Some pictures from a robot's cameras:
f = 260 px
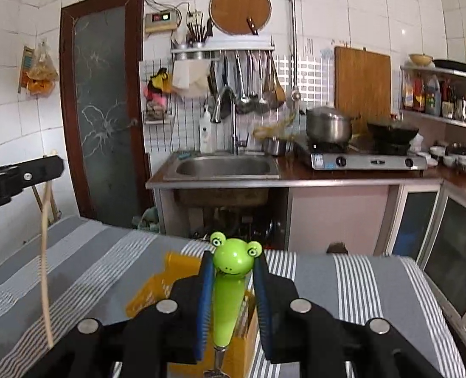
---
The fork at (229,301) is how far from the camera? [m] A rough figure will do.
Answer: around 0.1 m
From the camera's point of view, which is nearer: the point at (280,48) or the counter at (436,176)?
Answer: the counter at (436,176)
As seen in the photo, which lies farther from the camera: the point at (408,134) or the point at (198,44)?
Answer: the point at (198,44)
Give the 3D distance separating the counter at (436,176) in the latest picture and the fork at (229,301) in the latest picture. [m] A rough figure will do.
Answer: around 1.5 m
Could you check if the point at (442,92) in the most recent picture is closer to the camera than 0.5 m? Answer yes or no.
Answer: no
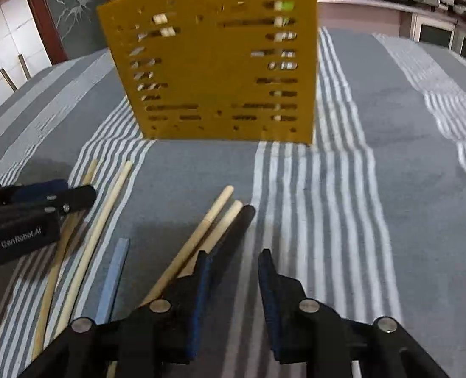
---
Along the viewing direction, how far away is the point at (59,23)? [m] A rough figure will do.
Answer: around 1.1 m
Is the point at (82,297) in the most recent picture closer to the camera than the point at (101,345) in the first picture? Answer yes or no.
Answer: no
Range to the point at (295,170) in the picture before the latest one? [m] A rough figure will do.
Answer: around 1.2 m
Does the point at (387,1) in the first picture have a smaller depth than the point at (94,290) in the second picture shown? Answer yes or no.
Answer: no
